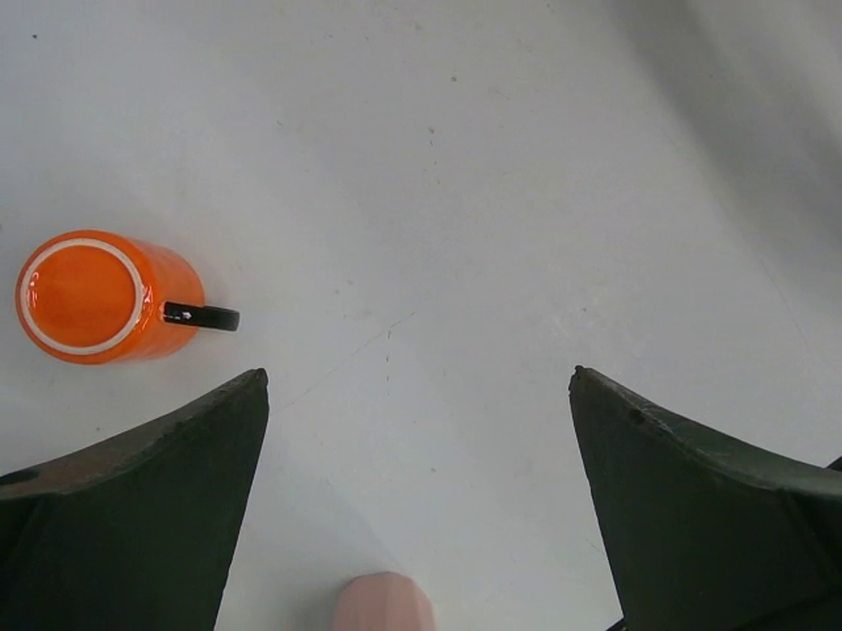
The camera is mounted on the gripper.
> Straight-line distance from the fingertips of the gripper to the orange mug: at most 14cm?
no
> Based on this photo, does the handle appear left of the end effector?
yes
